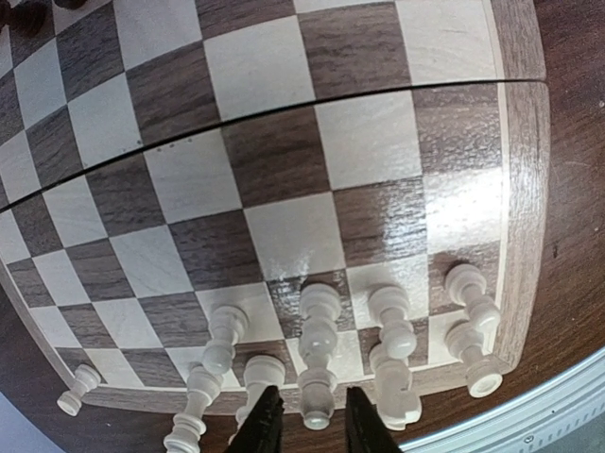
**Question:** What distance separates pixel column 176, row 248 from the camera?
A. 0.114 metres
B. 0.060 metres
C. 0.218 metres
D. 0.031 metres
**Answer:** A

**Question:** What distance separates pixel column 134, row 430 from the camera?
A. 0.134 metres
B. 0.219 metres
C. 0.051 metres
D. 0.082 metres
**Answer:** B

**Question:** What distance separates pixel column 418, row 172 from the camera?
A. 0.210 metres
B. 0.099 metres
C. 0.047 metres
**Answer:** B

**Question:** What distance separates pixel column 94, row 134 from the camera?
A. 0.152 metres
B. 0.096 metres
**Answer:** B

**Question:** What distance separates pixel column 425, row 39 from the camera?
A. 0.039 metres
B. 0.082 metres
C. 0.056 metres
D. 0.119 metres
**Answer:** B

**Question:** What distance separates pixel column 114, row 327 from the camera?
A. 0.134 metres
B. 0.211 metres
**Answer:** A

